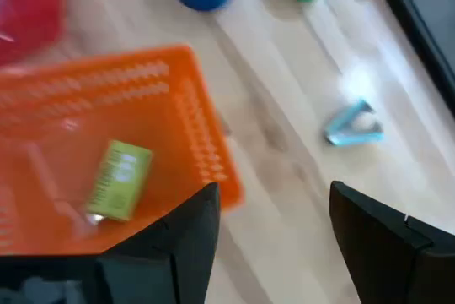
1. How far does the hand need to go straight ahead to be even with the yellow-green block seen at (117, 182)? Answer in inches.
3
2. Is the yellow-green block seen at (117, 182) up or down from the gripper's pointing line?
down
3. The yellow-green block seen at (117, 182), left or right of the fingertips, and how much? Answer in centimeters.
left by 10
